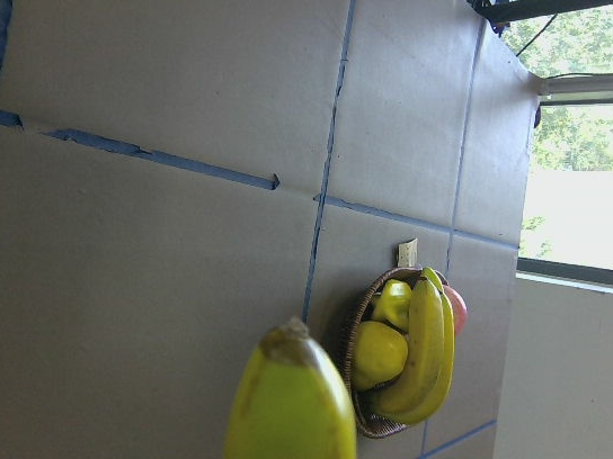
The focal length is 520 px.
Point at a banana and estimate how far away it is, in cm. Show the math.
Position in the image: (400, 397)
Edge pixels: (389, 417), (440, 300)
Span in the image = sqrt((440 - 389)**2 + (417 - 300)**2) = 128 px
Physical span ~ 15.7 cm
Distance from the camera = focal length * physical span / span in the image = 520 * 15.7 / 128 = 63.8 cm
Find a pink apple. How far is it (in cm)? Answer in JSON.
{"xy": [458, 307], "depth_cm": 76.2}
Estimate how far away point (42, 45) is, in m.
0.38
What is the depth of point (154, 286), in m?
0.46
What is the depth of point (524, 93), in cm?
118.7
